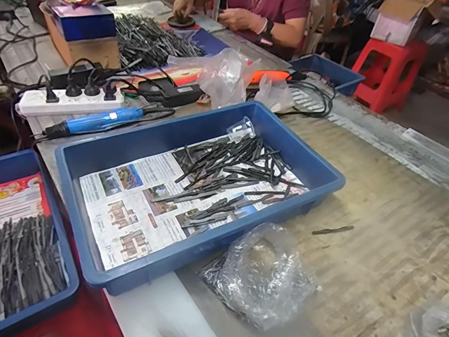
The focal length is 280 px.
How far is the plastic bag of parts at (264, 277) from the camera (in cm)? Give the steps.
Opposite edges: (222, 303), (296, 241)
Physical span ≈ 14.3 cm
Apparent span = √((296 − 222)² + (303 − 241)²) = 97 px
Distance from the camera = focal length × physical span ÷ apparent span = 280 × 14.3 ÷ 97 = 41.3 cm
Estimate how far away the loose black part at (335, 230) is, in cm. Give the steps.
Opposite edges: (311, 233), (353, 227)
Physical span ≈ 7.7 cm
Apparent span = √((353 − 311)² + (233 − 227)²) = 42 px
Distance from the camera = focal length × physical span ÷ apparent span = 280 × 7.7 ÷ 42 = 51.3 cm
